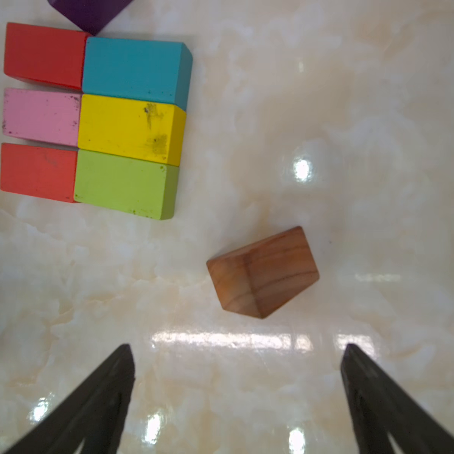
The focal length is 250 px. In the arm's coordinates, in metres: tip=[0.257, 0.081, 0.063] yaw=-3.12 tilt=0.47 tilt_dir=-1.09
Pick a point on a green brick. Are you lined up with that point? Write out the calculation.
Green brick: at (128, 185)
Spot straight below the gripper: (260, 305)
Error right in the image ≈ -0.075 m
Error up in the image ≈ 0.066 m
Image right, in the arm's axes = (cos(yaw), sin(yaw)) = (cos(-3.12), sin(-3.12)) = (-1.000, -0.022)
Image up, in the arm's axes = (-sin(yaw), cos(yaw)) = (0.022, -1.000)
Move = error right · image right + error up · image up = -0.075 · (-1.000, -0.022) + 0.066 · (0.022, -1.000) = (0.076, -0.064) m
New position = tip + move = (0.257, 0.081) + (0.076, -0.064) = (0.333, 0.017) m
Length of the move = √(0.076² + (-0.064)²) = 0.099 m
Lined up (within 0.02 m)? 0.099 ≥ 0.02, so no
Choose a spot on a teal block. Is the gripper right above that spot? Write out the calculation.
Teal block: at (130, 68)
Spot straight below the gripper: (260, 305)
Error right in the image ≈ -0.070 m
Error up in the image ≈ 0.125 m
Image right, in the arm's axes = (cos(yaw), sin(yaw)) = (cos(-3.12), sin(-3.12)) = (-1.000, -0.022)
Image up, in the arm's axes = (-sin(yaw), cos(yaw)) = (0.022, -1.000)
Move = error right · image right + error up · image up = -0.070 · (-1.000, -0.022) + 0.125 · (0.022, -1.000) = (0.073, -0.123) m
New position = tip + move = (0.257, 0.081) + (0.073, -0.123) = (0.330, -0.042) m
Length of the move = √(0.073² + (-0.123)²) = 0.143 m
Lined up (within 0.02 m)? 0.143 ≥ 0.02, so no
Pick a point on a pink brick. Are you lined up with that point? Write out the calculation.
Pink brick: at (39, 114)
Spot straight below the gripper: (260, 305)
Error right in the image ≈ -0.136 m
Error up in the image ≈ 0.106 m
Image right, in the arm's axes = (cos(yaw), sin(yaw)) = (cos(-3.12), sin(-3.12)) = (-1.000, -0.022)
Image up, in the arm's axes = (-sin(yaw), cos(yaw)) = (0.022, -1.000)
Move = error right · image right + error up · image up = -0.136 · (-1.000, -0.022) + 0.106 · (0.022, -1.000) = (0.138, -0.103) m
New position = tip + move = (0.257, 0.081) + (0.138, -0.103) = (0.395, -0.022) m
Length of the move = √(0.138² + (-0.103)²) = 0.172 m
Lined up (within 0.02 m)? 0.172 ≥ 0.02, so no
